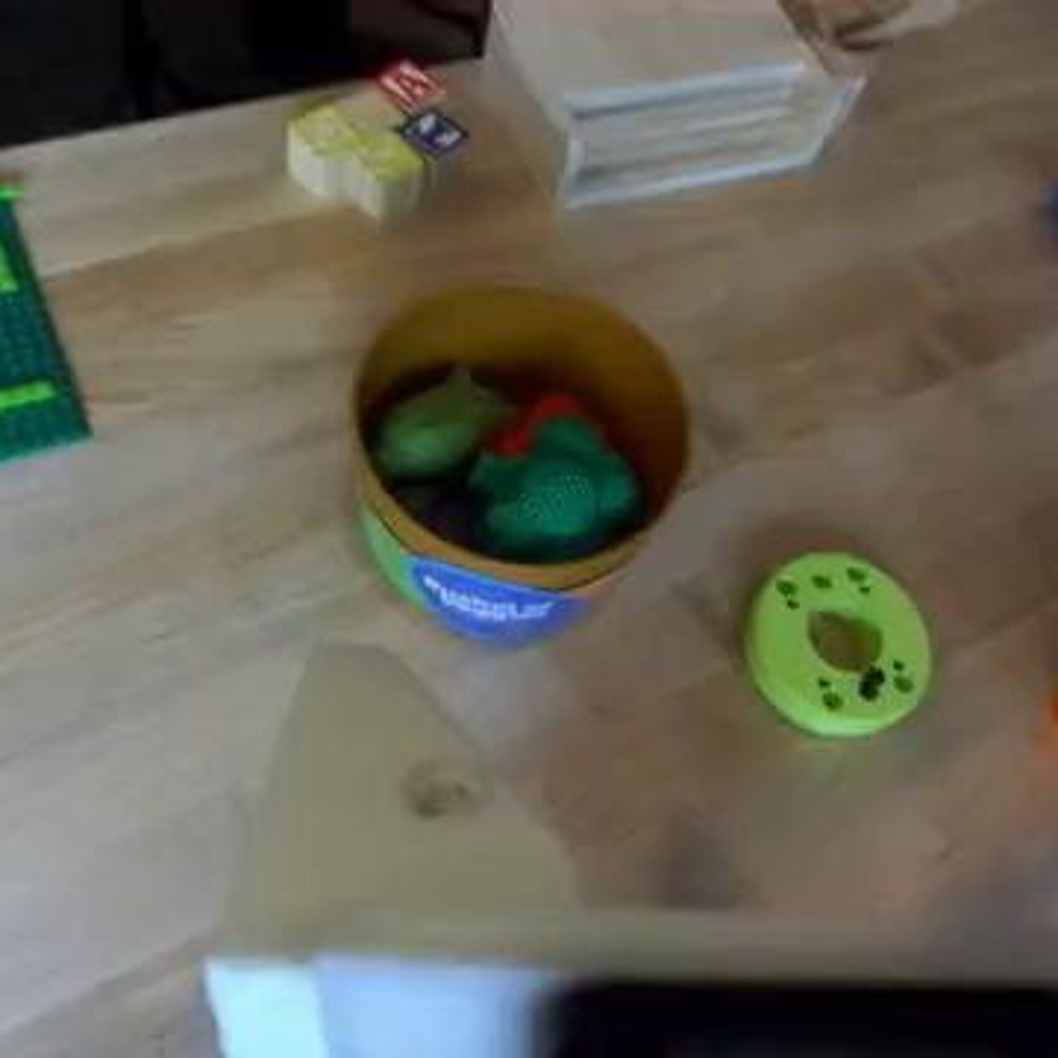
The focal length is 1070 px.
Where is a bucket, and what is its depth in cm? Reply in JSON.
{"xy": [539, 339], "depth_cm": 47.8}
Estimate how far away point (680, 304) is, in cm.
60.4
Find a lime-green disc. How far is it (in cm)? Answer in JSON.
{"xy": [853, 692], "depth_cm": 48.6}
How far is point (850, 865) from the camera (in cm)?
46.8
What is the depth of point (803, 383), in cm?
59.7
